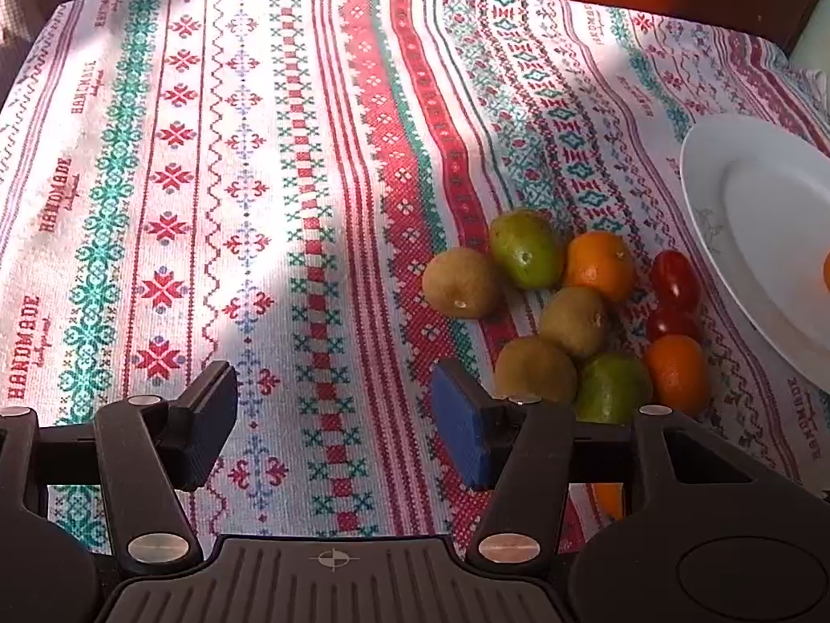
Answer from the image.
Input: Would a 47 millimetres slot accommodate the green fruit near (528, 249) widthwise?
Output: Yes.
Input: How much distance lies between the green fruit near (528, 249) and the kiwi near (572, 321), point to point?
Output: Around 36 millimetres.
